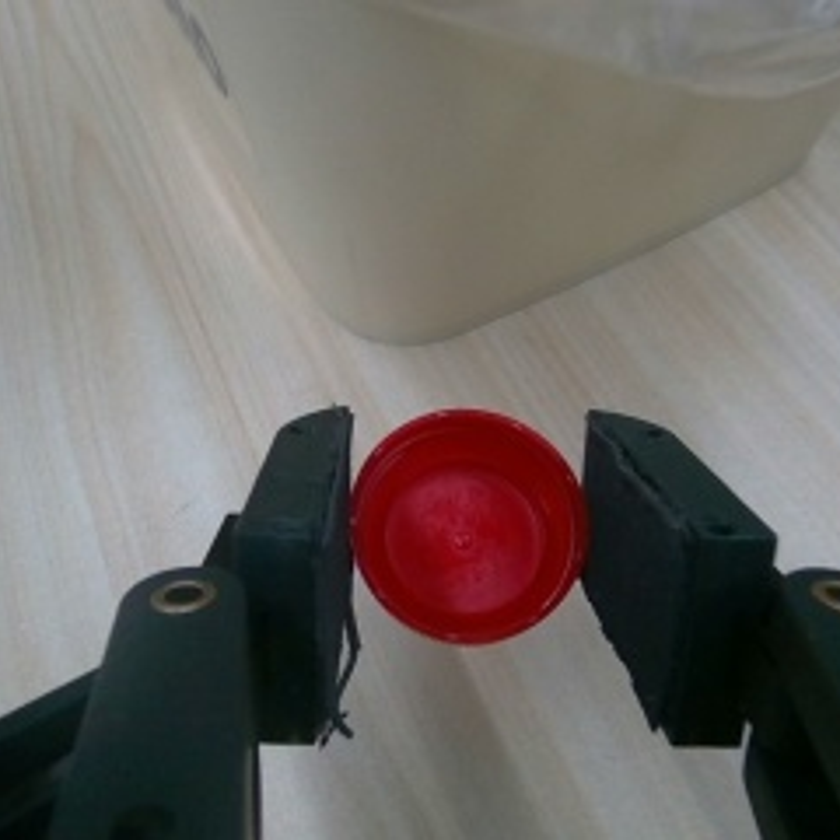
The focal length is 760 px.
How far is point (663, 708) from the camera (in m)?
0.079
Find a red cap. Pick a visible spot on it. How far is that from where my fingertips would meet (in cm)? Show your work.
Where the fingertips would meet: at (461, 463), depth ≈ 11.2 cm
Red cap: at (467, 526), depth ≈ 9.7 cm
Forward = object depth - fingertip depth = 9.7 - 11.2 = -1.5 cm
Right of the fingertips ≈ 0.0 cm
Down from the fingertips ≈ 0.7 cm
Total distance = √(forward² + right² + down²) = √((-1.5)² + 0.0² + 0.7²) = 1.7 cm
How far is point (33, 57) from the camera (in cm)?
22.7
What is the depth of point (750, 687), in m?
0.074
